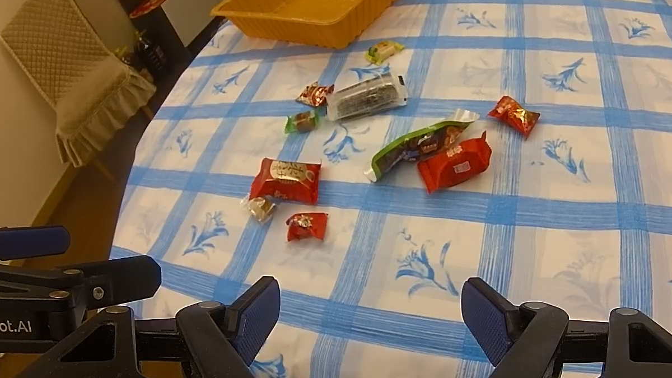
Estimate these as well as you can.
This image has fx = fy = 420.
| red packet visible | yes |
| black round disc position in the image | black round disc not visible |
